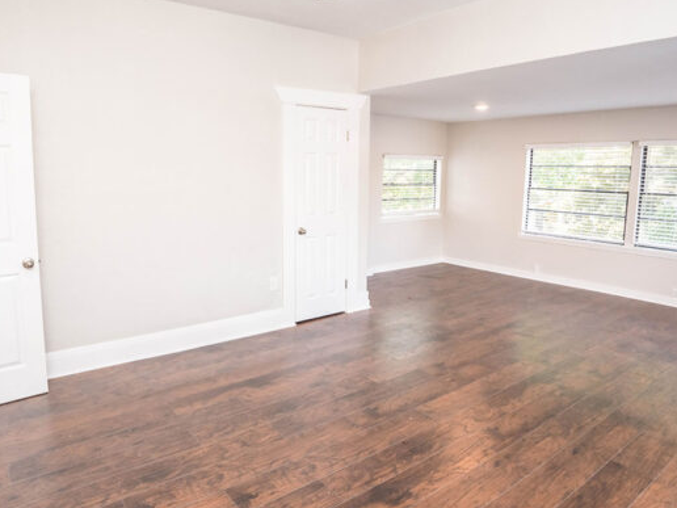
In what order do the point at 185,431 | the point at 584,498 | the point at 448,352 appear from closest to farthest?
the point at 584,498
the point at 185,431
the point at 448,352

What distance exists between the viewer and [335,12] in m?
3.64

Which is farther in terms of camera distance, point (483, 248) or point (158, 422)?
point (483, 248)

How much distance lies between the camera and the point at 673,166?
559 centimetres

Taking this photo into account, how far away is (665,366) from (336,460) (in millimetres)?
2858

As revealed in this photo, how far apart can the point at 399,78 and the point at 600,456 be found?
10.5ft

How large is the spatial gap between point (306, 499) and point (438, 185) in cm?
625

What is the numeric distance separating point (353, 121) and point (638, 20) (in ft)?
8.27

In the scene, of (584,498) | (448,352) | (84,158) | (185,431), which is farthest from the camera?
(448,352)

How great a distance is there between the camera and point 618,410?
3093 mm

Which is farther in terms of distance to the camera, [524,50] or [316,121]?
[316,121]

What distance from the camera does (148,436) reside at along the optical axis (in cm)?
262

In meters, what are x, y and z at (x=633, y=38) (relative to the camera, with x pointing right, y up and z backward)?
(1.71, 1.26, -2.75)

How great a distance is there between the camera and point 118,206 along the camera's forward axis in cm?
338

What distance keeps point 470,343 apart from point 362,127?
2346mm

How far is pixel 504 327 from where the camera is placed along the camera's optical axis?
461 centimetres

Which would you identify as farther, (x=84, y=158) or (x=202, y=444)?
(x=84, y=158)

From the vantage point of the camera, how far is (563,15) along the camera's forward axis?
9.88 feet

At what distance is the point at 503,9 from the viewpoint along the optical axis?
3.30 metres

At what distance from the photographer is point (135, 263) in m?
3.52

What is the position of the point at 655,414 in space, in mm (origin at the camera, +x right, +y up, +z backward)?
(1944, -977, -3062)

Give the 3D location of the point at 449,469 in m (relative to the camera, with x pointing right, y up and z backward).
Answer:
(0.54, -1.06, -2.43)

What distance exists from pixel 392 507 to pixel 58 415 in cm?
205
